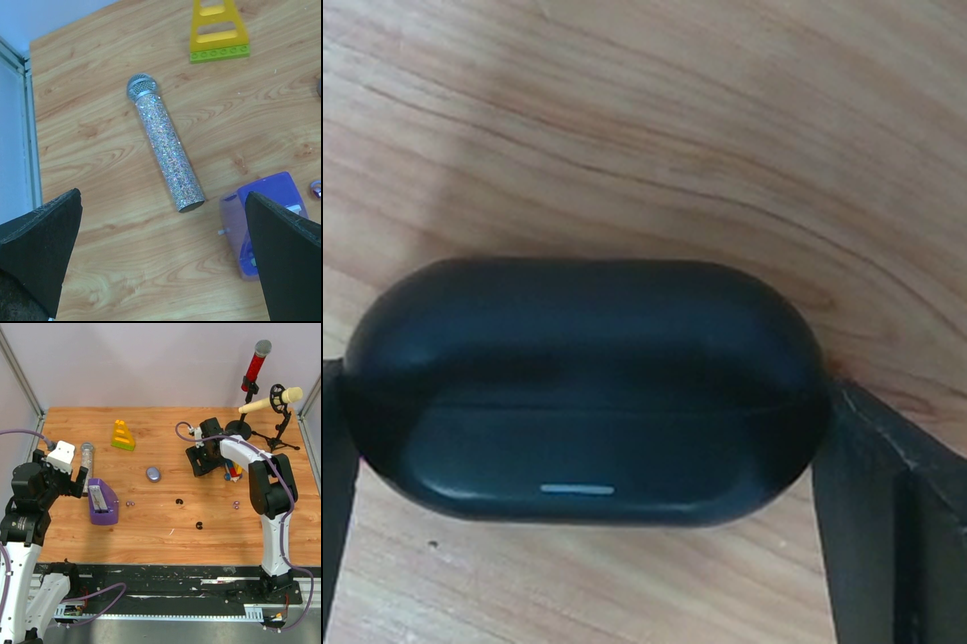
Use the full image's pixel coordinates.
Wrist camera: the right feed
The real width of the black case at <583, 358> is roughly 3.6 centimetres.
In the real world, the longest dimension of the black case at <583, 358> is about 6.5 centimetres.
